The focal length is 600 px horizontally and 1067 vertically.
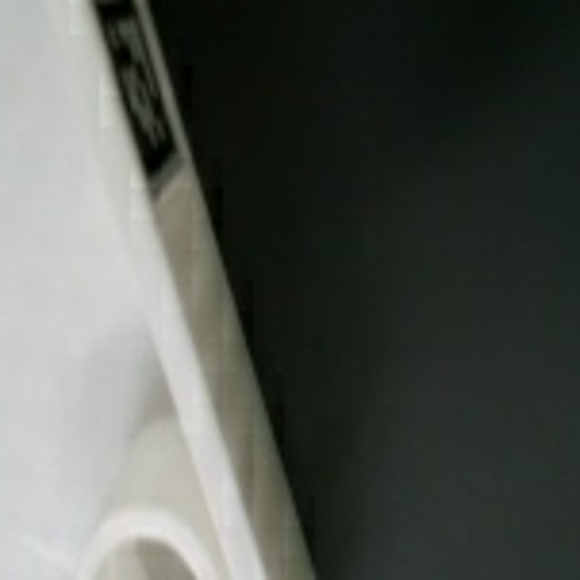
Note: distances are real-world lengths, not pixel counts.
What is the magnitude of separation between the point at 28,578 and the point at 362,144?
106mm

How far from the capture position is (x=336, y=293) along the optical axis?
0.14m

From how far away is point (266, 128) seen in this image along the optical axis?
0.14m

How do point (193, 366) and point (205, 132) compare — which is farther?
point (205, 132)

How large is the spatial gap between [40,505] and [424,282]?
0.10 m

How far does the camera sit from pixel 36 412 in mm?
151

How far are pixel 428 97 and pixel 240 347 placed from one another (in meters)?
0.05

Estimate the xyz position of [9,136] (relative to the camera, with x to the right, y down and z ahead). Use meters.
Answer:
(-0.062, -0.019, 0.139)

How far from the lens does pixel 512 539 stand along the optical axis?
150mm

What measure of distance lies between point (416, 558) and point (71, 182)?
0.10 meters

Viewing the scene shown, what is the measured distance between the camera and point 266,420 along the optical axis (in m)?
0.15

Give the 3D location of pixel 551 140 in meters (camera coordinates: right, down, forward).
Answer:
(0.058, -0.019, 0.133)

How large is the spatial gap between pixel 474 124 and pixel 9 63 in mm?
101

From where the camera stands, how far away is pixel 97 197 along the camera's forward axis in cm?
14.1

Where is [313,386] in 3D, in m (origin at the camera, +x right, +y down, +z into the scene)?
(0.006, 0.013, 0.146)

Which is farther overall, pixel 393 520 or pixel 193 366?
pixel 393 520

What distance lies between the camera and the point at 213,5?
0.437 ft

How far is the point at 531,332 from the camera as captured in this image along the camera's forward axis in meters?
0.14

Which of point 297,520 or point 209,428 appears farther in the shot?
point 297,520

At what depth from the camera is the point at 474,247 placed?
13.8cm
